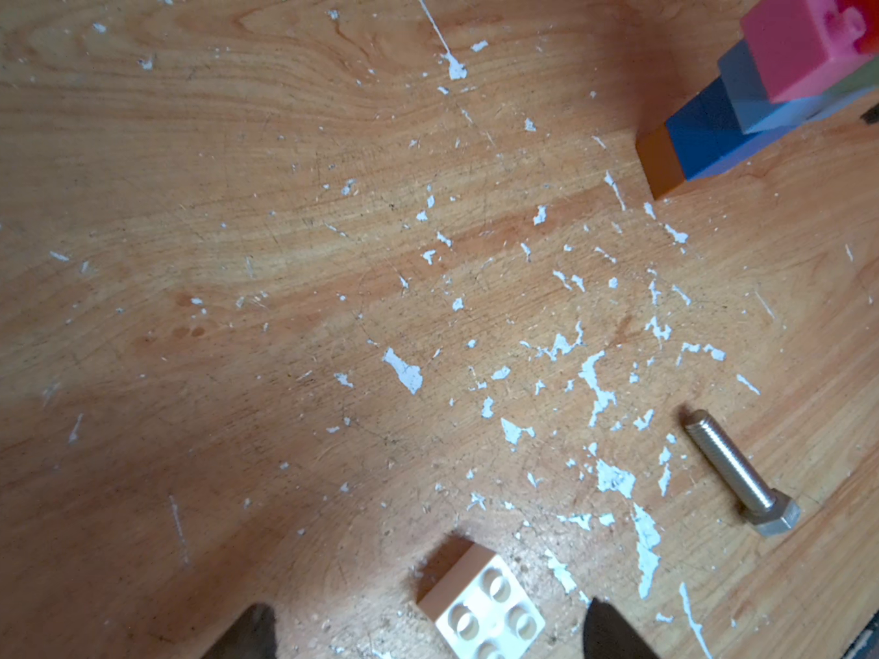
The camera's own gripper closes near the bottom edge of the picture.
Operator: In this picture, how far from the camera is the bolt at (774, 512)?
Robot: 21.3 cm
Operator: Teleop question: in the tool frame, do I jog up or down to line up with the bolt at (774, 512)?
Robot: down
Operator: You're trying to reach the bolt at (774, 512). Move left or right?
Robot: right
